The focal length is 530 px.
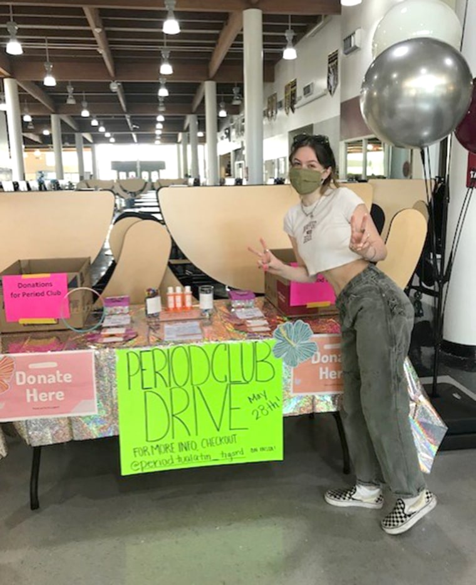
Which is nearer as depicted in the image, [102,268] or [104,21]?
[102,268]

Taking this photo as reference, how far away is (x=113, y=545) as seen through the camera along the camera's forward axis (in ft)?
6.02

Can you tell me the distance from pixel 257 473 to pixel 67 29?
374 inches

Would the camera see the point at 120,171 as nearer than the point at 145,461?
No

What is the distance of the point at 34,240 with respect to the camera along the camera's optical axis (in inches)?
107

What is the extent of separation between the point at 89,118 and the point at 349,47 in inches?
731

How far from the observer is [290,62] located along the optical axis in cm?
1138

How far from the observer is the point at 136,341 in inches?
76.4

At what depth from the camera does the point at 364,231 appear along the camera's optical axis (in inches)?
69.4

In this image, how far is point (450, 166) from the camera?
3.47 meters

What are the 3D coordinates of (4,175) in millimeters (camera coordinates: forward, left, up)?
(13578, 5994, 3001)

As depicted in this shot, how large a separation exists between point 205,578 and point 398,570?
0.62m

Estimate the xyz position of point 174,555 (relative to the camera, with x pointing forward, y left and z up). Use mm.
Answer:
(1789, 215, -889)

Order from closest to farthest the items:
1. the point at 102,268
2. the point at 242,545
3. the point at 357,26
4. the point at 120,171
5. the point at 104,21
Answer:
the point at 242,545, the point at 102,268, the point at 357,26, the point at 104,21, the point at 120,171

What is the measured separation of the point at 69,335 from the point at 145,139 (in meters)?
32.9

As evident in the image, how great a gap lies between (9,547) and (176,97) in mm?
18217

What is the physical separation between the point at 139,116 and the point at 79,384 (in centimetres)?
2245

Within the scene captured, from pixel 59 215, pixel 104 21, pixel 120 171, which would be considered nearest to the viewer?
pixel 59 215

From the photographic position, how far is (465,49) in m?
3.25

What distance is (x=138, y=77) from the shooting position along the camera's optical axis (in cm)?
1239

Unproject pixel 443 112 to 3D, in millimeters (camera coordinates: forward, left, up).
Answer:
(1974, -766, 672)

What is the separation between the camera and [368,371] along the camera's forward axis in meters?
1.80

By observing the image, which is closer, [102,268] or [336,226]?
[336,226]
